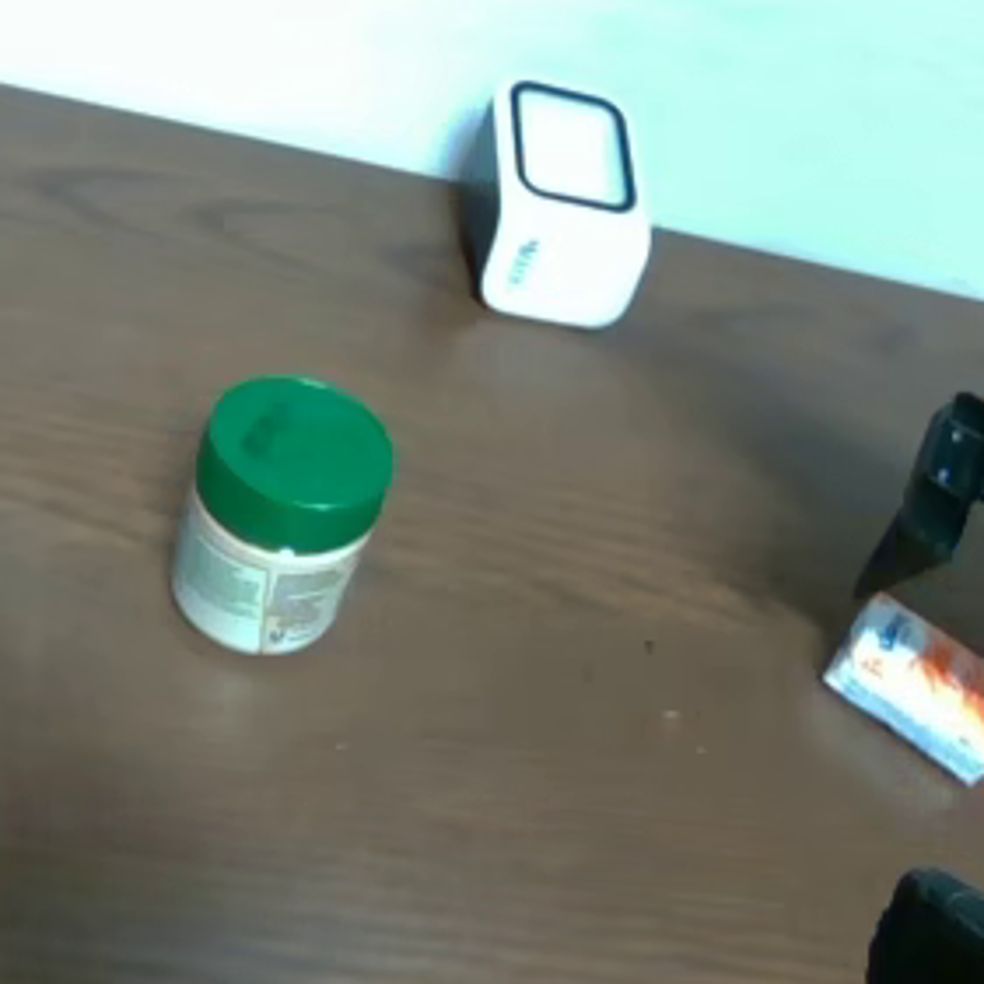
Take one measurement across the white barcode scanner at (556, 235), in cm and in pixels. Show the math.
Real size ≈ 13.1 cm
Endpoints: (556, 89), (556, 320)
Size in the image = 320 − 89 = 231 px
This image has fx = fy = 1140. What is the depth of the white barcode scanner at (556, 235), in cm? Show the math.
Distance from the camera = focal length × real size / size in the image = 1140 × 13.1 / 231 = 64.6 cm
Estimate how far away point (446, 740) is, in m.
0.425
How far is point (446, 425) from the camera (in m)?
0.551
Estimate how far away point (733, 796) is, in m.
0.444
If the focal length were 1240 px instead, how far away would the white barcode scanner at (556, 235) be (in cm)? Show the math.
Distance from the camera = focal length × real size / size in the image = 1240 × 13.1 / 231 = 70.3 cm
